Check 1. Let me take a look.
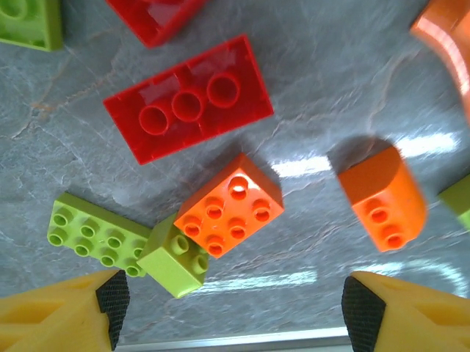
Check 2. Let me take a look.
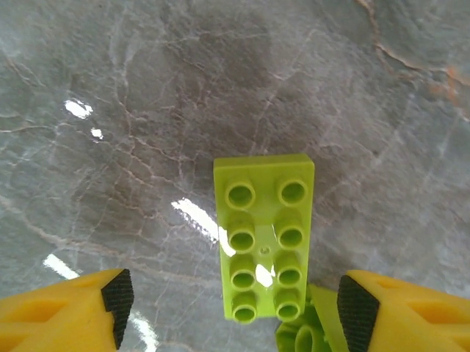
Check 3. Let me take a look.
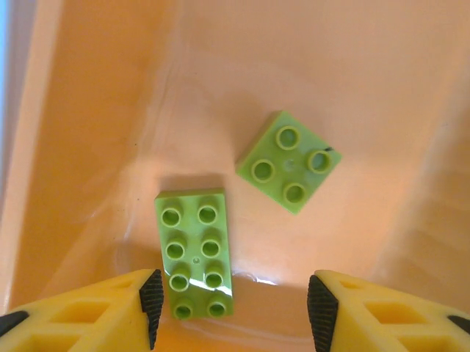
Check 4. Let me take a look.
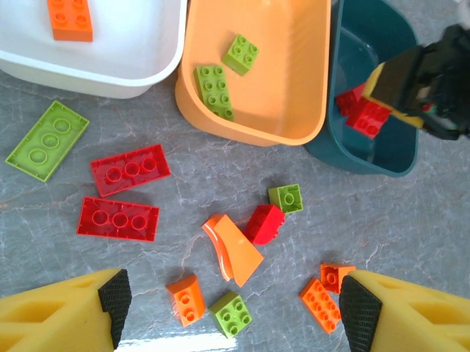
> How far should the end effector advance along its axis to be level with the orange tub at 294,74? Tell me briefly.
319 mm along the approach axis.
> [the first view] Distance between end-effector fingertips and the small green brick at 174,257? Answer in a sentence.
The fingertips are 58 mm from the small green brick at 174,257.
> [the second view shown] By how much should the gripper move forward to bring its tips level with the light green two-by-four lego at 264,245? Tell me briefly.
About 10 mm.
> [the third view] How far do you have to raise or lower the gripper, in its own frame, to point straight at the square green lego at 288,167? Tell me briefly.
25 mm up relative to the gripper axis.
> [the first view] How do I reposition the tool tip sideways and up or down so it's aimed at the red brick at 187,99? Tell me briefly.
The offset is 20 mm left and 49 mm up.
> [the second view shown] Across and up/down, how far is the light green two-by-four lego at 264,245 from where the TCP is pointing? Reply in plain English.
Needs 10 mm right and 7 mm up to point at the light green two-by-four lego at 264,245.
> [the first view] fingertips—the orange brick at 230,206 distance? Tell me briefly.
51 mm.
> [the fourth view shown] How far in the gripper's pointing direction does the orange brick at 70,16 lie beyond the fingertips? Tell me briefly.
213 mm.
